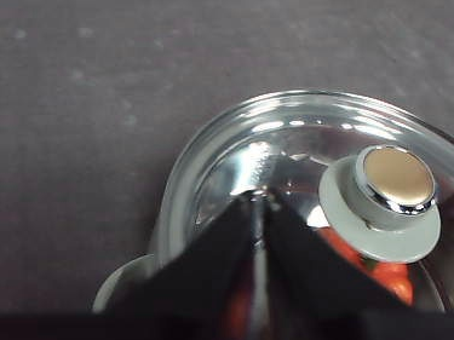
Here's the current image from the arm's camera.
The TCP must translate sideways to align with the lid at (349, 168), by 50 mm to the right.
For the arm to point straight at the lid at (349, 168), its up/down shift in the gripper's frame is 73 mm down.
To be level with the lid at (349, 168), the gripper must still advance 156 mm.
